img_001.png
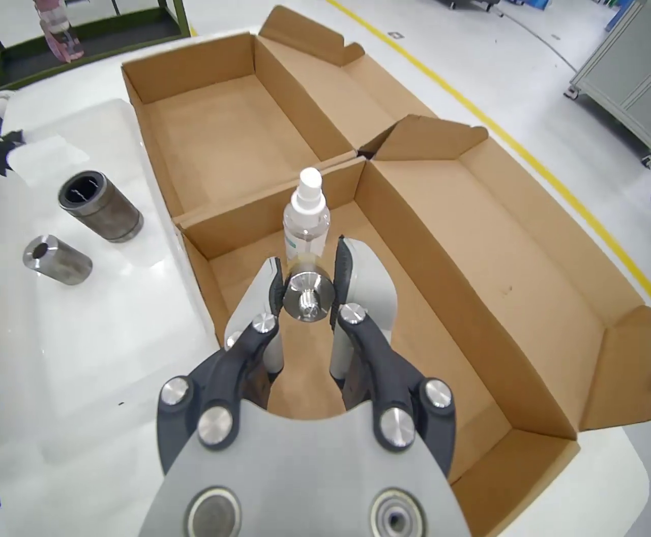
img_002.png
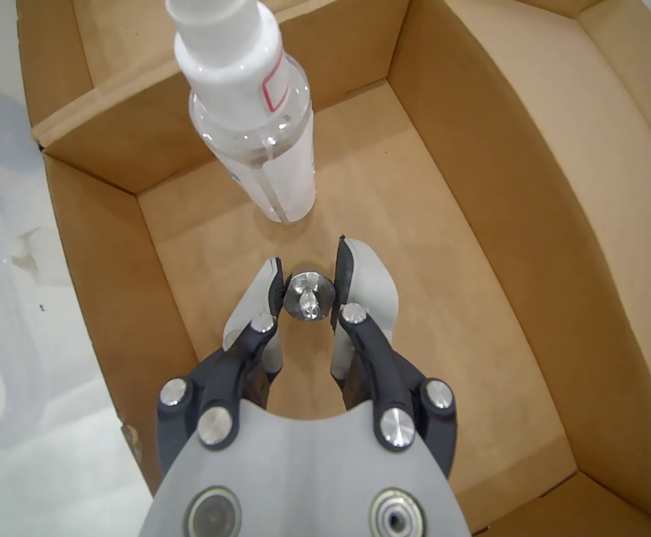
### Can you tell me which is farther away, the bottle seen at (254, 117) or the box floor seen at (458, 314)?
box floor

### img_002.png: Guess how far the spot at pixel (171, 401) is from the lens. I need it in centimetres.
6.5

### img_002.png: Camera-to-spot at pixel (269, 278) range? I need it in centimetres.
11.1

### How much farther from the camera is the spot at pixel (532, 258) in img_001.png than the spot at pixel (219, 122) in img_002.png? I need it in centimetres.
22.0

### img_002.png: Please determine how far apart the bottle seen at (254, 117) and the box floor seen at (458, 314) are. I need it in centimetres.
15.8

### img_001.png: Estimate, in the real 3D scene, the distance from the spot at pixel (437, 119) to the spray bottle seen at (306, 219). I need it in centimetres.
21.7

